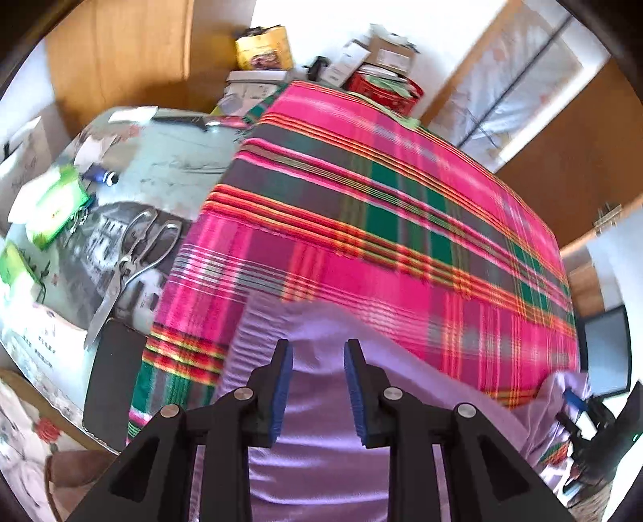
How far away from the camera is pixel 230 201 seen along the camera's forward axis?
7.67 inches

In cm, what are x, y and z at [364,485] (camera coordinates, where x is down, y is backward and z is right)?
(14.7, -13.1, 3.3)

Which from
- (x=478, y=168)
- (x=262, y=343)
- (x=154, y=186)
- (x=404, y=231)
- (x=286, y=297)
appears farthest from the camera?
(x=478, y=168)

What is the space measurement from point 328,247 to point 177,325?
0.135 metres

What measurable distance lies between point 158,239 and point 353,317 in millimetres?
282

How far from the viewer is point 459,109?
1.072m

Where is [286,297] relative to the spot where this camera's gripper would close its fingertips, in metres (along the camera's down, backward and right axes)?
(-0.023, -0.052, -0.024)

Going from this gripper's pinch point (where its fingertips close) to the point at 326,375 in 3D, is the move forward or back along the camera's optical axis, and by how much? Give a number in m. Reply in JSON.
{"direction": "forward", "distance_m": 0.022}

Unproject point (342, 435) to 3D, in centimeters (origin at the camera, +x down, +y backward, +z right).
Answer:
(10.2, -14.1, 1.6)

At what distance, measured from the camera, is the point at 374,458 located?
0.458 ft

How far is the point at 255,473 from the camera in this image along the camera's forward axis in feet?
0.396

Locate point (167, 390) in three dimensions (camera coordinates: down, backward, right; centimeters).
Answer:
(7.5, -13.5, -10.4)

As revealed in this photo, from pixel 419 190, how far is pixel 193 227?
25.9 cm

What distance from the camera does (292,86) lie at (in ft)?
0.987

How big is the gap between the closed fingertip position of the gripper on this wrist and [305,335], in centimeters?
2.8

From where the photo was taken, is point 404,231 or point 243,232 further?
point 404,231

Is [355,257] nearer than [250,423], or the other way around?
[250,423]

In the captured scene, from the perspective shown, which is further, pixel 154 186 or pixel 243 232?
pixel 154 186

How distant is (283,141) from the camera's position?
239 millimetres

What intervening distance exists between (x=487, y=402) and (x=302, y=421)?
17.7 cm

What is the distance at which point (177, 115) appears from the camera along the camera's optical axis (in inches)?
14.59

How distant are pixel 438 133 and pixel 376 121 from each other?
4.655ft

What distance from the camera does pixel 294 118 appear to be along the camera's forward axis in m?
0.262

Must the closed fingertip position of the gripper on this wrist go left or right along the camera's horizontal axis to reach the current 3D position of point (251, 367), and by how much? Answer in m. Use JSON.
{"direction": "left", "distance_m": 0.042}

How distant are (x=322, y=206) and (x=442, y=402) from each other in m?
0.200

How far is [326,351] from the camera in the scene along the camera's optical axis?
15.7 centimetres

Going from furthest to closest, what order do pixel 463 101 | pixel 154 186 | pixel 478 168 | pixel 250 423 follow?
1. pixel 463 101
2. pixel 478 168
3. pixel 154 186
4. pixel 250 423
